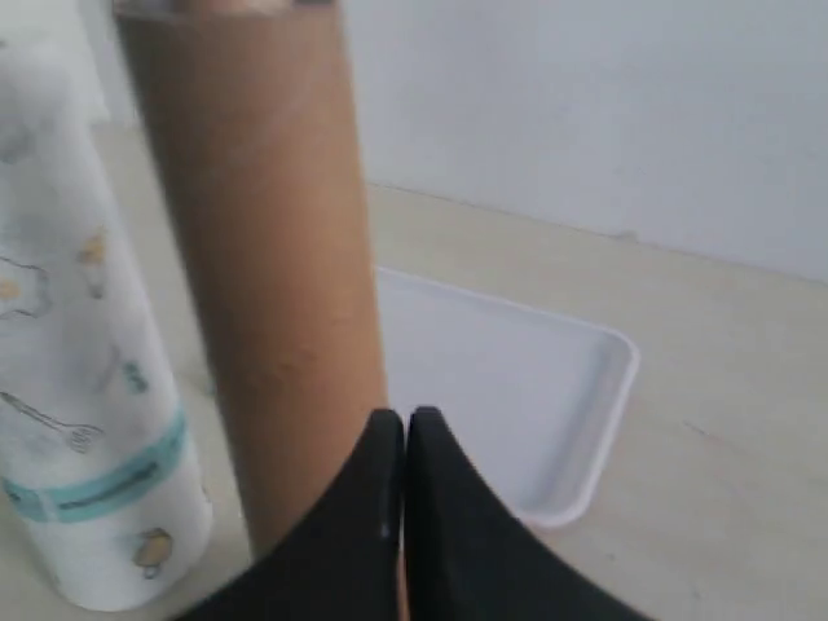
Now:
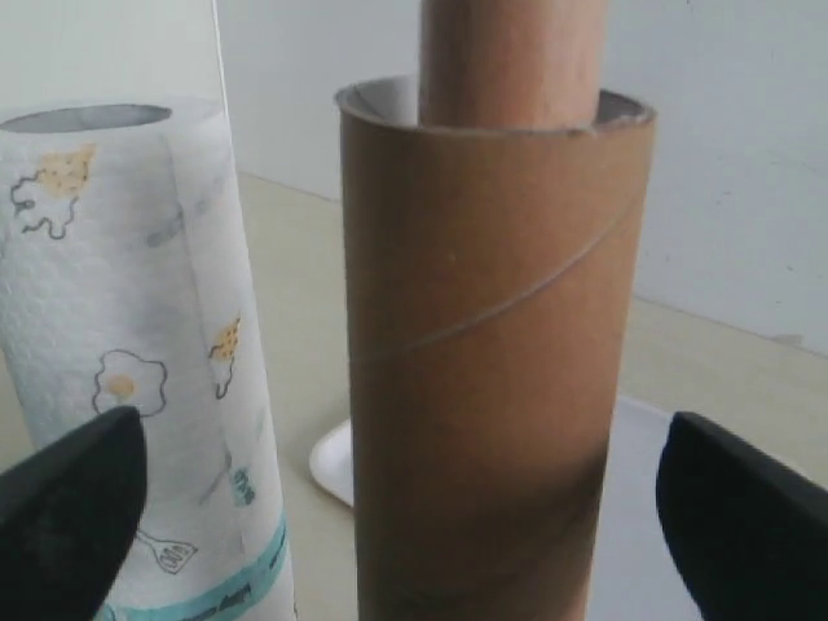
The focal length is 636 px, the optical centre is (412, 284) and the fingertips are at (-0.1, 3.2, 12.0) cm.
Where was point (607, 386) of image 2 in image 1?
[354, 211]
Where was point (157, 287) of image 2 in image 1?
[18, 200]
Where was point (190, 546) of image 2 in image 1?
[95, 429]
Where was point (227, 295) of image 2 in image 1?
[88, 207]
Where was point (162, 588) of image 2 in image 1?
[75, 466]
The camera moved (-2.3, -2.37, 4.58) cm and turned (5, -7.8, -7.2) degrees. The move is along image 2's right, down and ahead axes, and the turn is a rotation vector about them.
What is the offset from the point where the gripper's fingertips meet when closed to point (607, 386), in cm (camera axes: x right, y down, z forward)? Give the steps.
Same point in image 1: (354, 211)
Lens distortion: small
Without the rotation = (354, 211) rotated by (-5, 7.8, 7.2) degrees = (447, 266)
Parallax in x = 447 - 607 = -160 px
Pixels from centre = 447 - 412 = 35 px
Depth = (focal length · move right - pixels from centre · move ahead) / parallax = (636 · (-2.3) - 35 · 4.58) / (-160) = (-1462.8 - 160.3) / (-160) = -1623.1 / (-160) = 10.1 cm
Right of the camera = (x - centre x) · depth / focal length = (607 - 412) · 10.1 / 636 = 3.1 cm
Down from the camera = (y - centre y) · depth / focal length = (386 - 284) · 10.1 / 636 = 1.6 cm
From the fingertips = (right, down, depth) - fingertips = (3.1, 1.6, 10.1) - (-0.1, 3.2, 12.0) = (3.2, -1.6, -1.9) cm
If I closed now, would that point be between the fingertips? no
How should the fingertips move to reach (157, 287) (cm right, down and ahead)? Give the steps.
Same point in image 1: (18, 200)
Lens distortion: small
Without the rotation = (18, 200) rotated by (-5, 7.8, 7.2) degrees = (141, 220)
Parallax in y = 220 - 287 = -67 px
Pixels from centre = 220 - 284 = -64 px
Depth = (focal length · move down - pixels from centre · move ahead) / parallax = (636 · (-2.37) - (-64) · 4.58) / (-67) = (-1507.32 - (-293.12)) / (-67) = -1214.2 / (-67) = 18.1 cm
Right of the camera = (x - centre x) · depth / focal length = (157 - 412) · 18.1 / 636 = -7.3 cm
Down from the camera = (y - centre y) · depth / focal length = (287 - 284) · 18.1 / 636 = 0.1 cm
From the fingertips = (right, down, depth) - fingertips = (-7.3, 0.1, 18.1) - (-0.1, 3.2, 12.0) = (-7.2, -3.1, 6.1) cm
If I closed now, would that point be between the fingertips? no
